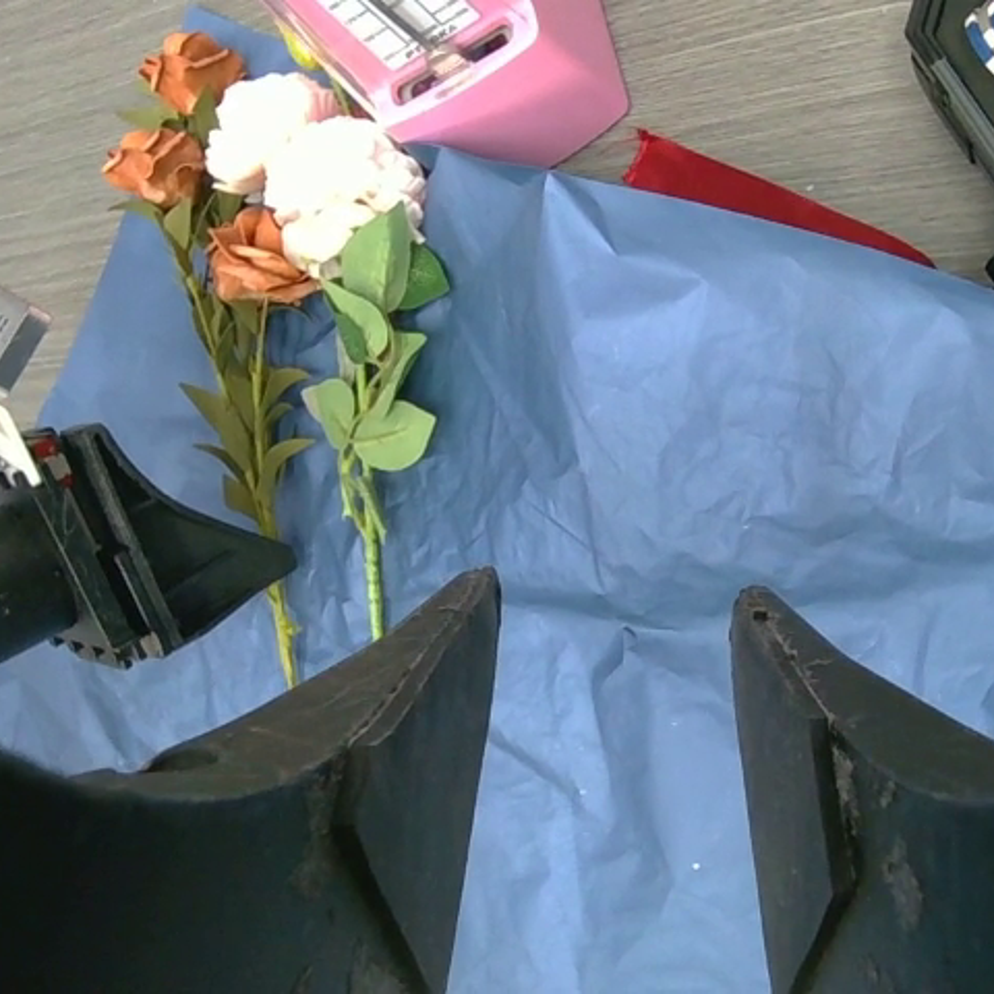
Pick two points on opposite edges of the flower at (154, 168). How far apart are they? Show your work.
Real span ≈ 3.6 cm
Edges: (142, 197), (170, 132)
Apparent span = √((170 - 142)² + (197 - 132)²) = 71 px
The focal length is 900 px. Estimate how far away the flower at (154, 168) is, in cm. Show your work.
Depth = focal length · real span / apparent span = 900 · 3.6 / 71 = 45.6 cm
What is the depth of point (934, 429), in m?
0.285
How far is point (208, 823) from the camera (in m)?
0.047
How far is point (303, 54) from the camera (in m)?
0.420
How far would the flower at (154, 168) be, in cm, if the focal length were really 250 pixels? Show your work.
Depth = focal length · real span / apparent span = 250 · 3.6 / 71 = 12.7 cm
